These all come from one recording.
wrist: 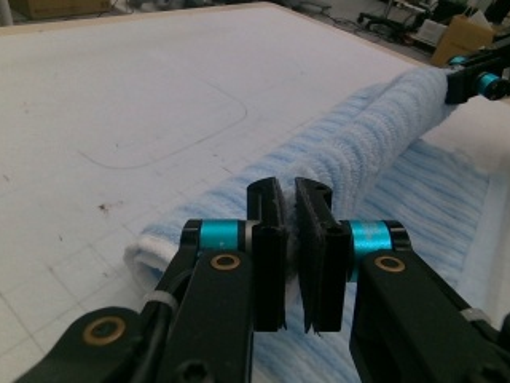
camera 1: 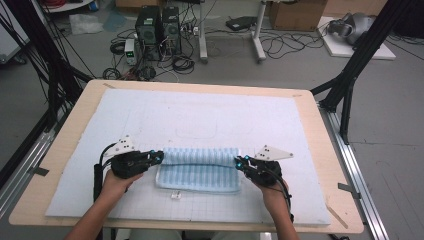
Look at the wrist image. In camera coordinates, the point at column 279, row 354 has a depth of 144 millimeters.
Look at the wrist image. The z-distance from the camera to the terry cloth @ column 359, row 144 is 186 millimeters.
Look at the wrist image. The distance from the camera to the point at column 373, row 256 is 71 millimeters.
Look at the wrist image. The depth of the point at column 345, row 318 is 162 millimeters.
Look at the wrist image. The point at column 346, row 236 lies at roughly 76 millimeters from the camera.
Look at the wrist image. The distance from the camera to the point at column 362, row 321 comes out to 71 millimeters.
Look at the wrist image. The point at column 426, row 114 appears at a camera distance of 238 millimeters.
